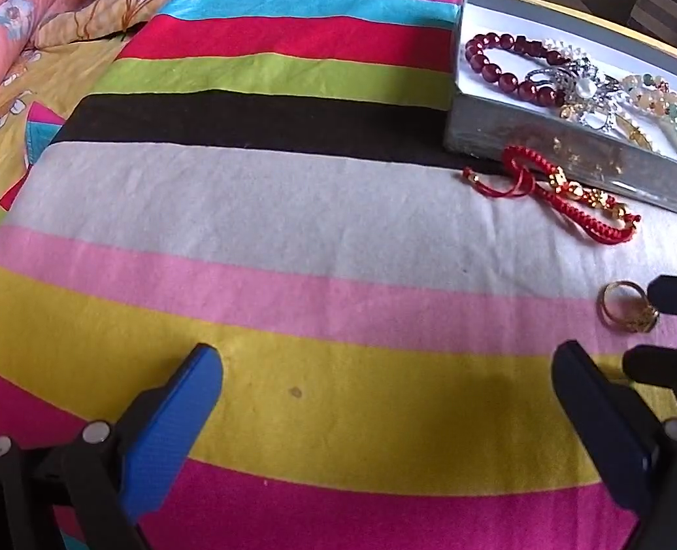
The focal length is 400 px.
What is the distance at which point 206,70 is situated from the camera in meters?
0.21

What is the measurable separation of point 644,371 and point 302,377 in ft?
0.37

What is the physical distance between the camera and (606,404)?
0.07 m

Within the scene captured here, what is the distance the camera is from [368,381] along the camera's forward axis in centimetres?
12.0

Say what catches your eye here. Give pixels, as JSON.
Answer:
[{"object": "ring", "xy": [628, 305]}]

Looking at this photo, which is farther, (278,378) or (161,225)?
(161,225)

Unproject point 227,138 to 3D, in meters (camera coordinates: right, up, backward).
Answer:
(-0.054, 0.063, -0.179)

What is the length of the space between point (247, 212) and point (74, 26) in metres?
0.85

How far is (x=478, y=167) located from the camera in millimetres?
167

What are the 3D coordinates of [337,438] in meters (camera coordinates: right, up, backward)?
(-0.001, -0.048, -0.111)

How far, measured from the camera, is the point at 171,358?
12.4cm

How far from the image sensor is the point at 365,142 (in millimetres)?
176

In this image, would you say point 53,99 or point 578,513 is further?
point 53,99

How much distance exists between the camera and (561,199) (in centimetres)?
15.1

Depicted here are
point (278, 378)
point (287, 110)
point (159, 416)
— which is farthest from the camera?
point (287, 110)

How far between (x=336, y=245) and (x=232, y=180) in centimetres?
5.7

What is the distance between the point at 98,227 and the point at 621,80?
1.129 ft

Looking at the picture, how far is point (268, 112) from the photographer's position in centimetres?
18.9
